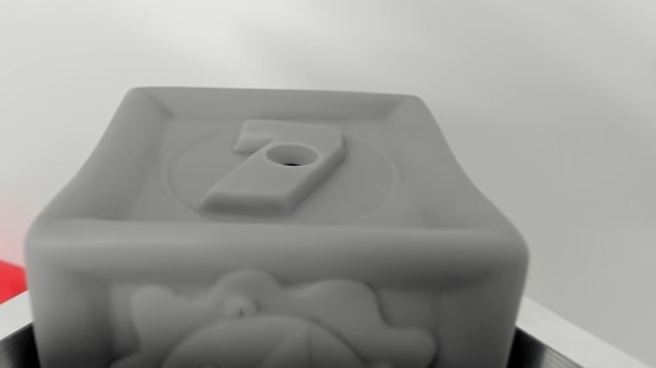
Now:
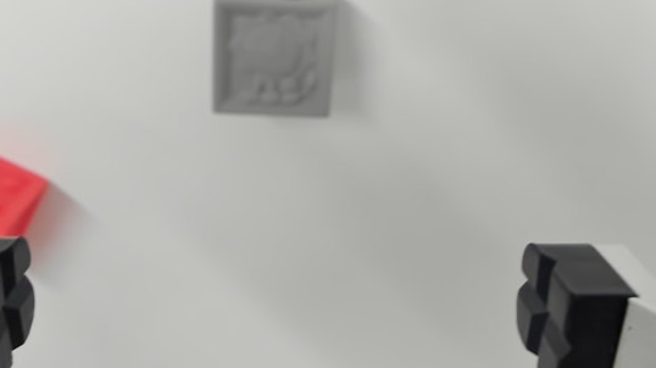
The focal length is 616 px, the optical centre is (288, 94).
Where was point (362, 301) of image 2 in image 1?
out of view
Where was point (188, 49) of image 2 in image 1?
[253, 49]
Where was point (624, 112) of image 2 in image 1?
out of view
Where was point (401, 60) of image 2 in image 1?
[606, 22]
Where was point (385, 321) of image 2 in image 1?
out of view
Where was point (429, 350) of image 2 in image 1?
out of view
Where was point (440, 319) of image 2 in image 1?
out of view
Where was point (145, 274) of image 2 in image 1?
out of view
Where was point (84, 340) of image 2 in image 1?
out of view
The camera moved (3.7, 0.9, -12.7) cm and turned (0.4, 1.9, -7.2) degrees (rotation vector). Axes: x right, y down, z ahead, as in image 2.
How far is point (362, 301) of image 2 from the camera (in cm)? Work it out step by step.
In image 1: out of view, so can't triangulate
Depth by eye ≈ 37.1 cm
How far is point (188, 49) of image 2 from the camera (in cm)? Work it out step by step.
In image 1: (253, 49)
Lens distortion: small
With the camera's turn undone = (253, 49) rotated by (-0.4, -1.9, 7.2) degrees = (238, 48)
Parallax in x = 238 - 188 = 50 px
Pixels from centre = 238 - 288 = -50 px
Depth = (focal length · move right - pixels from centre · move ahead) / parallax = (616 · 3.7 - (-50) · (-12.7)) / 50 = (2279.2 - 635) / 50 = 1644.2 / 50 = 32.9 cm
